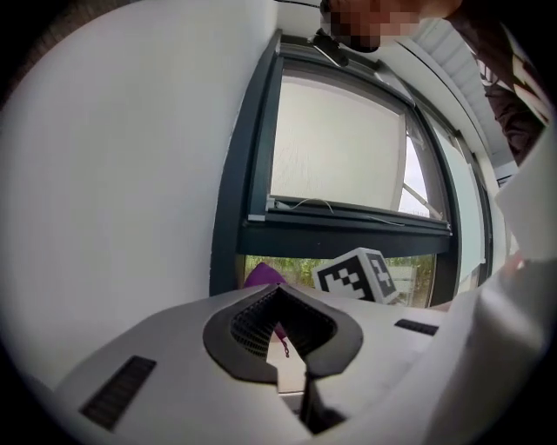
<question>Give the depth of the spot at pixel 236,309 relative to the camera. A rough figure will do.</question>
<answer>7 centimeters.</answer>
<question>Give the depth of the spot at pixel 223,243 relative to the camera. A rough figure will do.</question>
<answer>21 centimeters.</answer>
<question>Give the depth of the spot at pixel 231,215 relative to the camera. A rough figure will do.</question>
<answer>21 centimeters.</answer>
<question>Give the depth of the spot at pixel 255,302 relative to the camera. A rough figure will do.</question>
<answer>8 centimeters.</answer>
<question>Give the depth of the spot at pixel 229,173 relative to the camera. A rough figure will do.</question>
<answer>22 centimeters.</answer>
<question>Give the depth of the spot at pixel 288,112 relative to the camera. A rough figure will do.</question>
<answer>50 centimeters.</answer>
